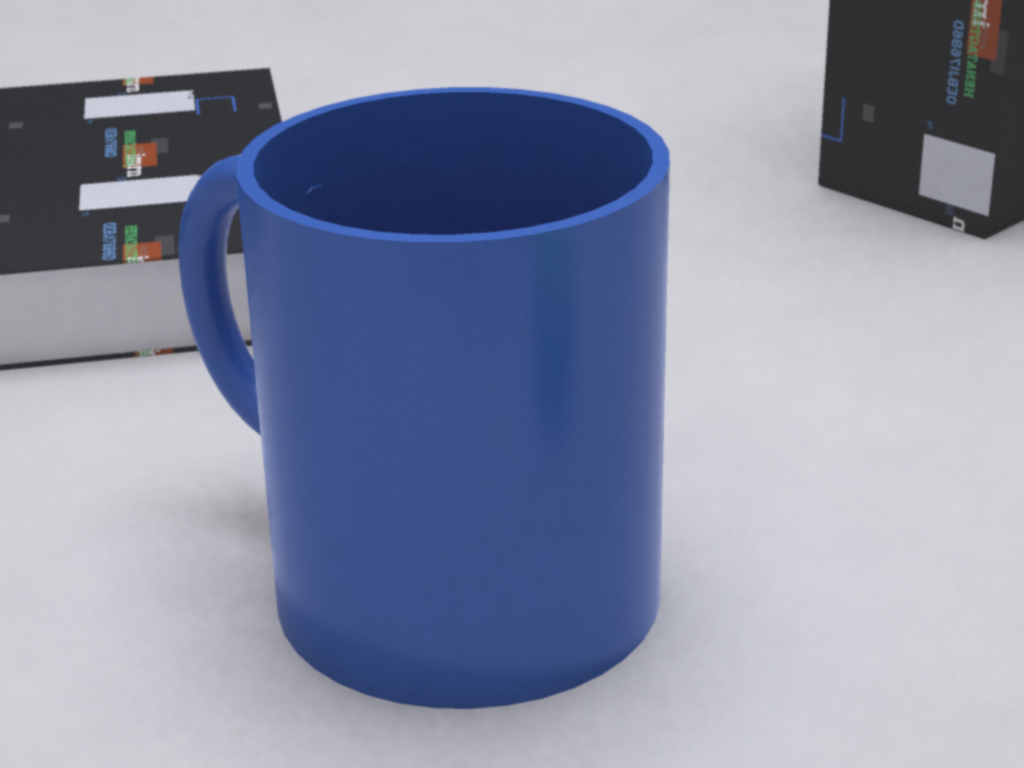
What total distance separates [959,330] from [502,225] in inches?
6.12

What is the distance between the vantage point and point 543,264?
301 millimetres

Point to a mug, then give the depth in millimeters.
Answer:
[449, 382], 307 millimeters

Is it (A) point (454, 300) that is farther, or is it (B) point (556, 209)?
(B) point (556, 209)

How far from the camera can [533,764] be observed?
12.78 inches

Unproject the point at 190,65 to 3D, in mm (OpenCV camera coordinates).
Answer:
(-119, -118, 681)

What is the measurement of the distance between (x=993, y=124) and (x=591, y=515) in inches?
9.28

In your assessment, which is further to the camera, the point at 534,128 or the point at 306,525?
the point at 534,128

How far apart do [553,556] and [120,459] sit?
137 millimetres

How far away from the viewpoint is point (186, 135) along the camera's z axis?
535 mm

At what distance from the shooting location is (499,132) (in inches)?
14.33

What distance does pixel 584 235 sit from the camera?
0.993 feet

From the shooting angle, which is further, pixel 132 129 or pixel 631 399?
pixel 132 129

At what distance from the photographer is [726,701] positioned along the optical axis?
33.9cm

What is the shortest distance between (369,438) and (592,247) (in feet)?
0.17

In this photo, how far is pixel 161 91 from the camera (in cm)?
57.1

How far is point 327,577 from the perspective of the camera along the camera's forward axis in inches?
13.22

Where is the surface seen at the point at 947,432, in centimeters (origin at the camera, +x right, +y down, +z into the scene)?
(10.1, 1.1, 42.7)
